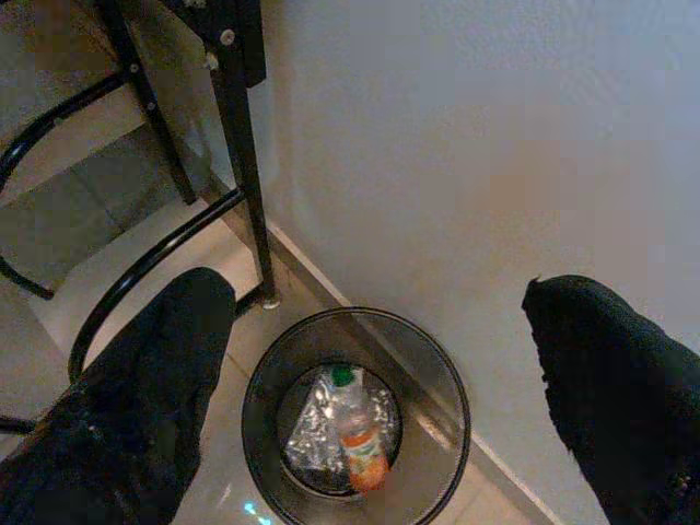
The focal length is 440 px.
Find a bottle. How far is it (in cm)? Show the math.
Pixel: (361, 440)
Edges: (343, 366), (373, 489)
Size in the image = sqrt((373 - 343)^2 + (489 - 366)^2) = 127 px
Actual size: about 18.1 cm
Depth = focal length * actual size / size in the image = 440 * 18.1 / 127 = 62.7 cm
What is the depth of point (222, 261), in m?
0.77
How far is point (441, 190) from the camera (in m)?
0.34
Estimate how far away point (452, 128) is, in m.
0.29
